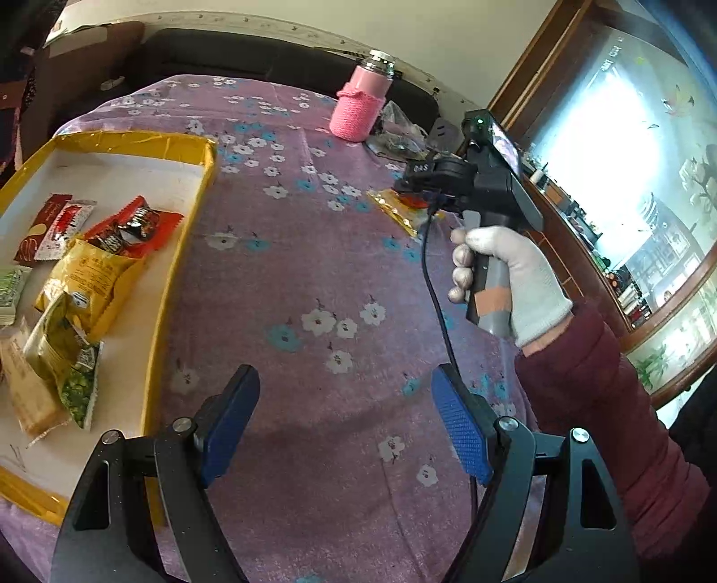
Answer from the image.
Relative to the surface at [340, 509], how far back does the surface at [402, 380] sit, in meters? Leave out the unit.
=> 0.077
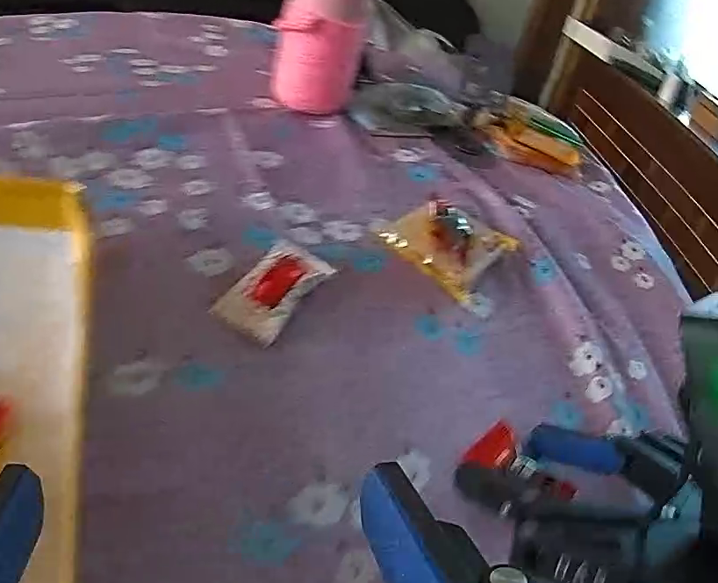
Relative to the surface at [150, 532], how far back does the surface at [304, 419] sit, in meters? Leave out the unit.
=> 0.070
